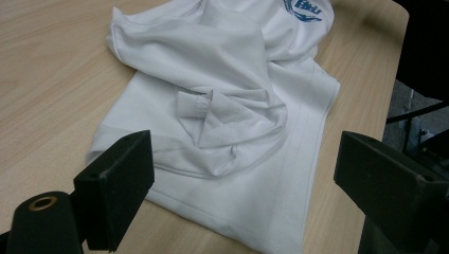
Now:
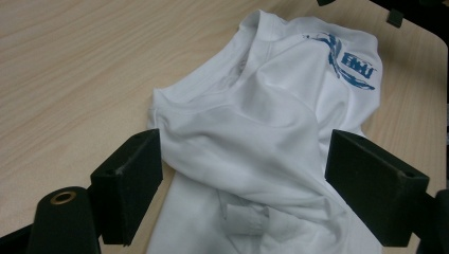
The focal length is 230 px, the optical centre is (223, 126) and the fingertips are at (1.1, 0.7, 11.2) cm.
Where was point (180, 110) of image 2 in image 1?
[136, 25]
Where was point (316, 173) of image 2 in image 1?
[259, 77]
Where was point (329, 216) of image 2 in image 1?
[269, 105]
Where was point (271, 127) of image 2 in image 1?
[216, 30]
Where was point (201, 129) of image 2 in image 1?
[154, 34]
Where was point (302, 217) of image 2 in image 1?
[244, 104]
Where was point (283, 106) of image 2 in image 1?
[228, 16]
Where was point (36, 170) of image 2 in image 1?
[10, 58]
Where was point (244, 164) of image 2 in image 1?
[194, 65]
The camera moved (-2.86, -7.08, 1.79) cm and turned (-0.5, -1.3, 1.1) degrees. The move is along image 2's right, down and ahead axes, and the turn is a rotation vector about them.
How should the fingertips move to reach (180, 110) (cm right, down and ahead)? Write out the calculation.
Match in image 1: (136, 25)
Lens distortion: small
Without the rotation = (136, 25) rotated by (0.5, 1.3, -1.1) degrees = (140, 25)
Disparity in y = 25 − 110 = -85 px
Pixels from centre = 25 − 126 = -101 px
Depth = (focal length × move down − pixels from centre × move ahead) ÷ disparity = (230 × (-7.08) − (-101) × 1.79) ÷ (-85) = (-1628.4 − (-180.79)) ÷ (-85) = -1447.61 ÷ (-85) = 17.0 cm
Right of the camera = (x − centre x) × depth ÷ focal length = (180 − 223) × 17.0 ÷ 230 = -3.2 cm
Down from the camera = (y − centre y) × depth ÷ focal length = (110 − 126) × 17.0 ÷ 230 = -1.2 cm
From the fingertips = (right, down, depth) − fingertips = (-3.2, -1.2, 17.0) − (1.1, 0.7, 11.2) = (-4.3, -1.9, 5.8) cm
Would closing now pinch that exact spot? no
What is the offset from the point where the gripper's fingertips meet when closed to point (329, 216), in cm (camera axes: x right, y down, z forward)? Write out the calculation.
Match in image 1: (269, 105)
Lens distortion: small
Without the rotation = (269, 105) rotated by (0.5, 1.3, -1.1) degrees = (274, 102)
Disparity in y = 102 − 216 = -114 px
Pixels from centre = 102 − 126 = -24 px
Depth = (focal length × move down − pixels from centre × move ahead) ÷ disparity = (230 × (-7.08) − (-24) × 1.79) ÷ (-114) = (-1628.4 − (-42.96)) ÷ (-114) = -1585.44 ÷ (-114) = 13.9 cm
Right of the camera = (x − centre x) × depth ÷ focal length = (329 − 223) × 13.9 ÷ 230 = 6.4 cm
Down from the camera = (y − centre y) × depth ÷ focal length = (216 − 126) × 13.9 ÷ 230 = 5.4 cm
From the fingertips = (right, down, depth) − fingertips = (6.4, 5.4, 13.9) − (1.1, 0.7, 11.2) = (5.3, 4.7, 2.7) cm
Would closing now pinch that exact spot? no
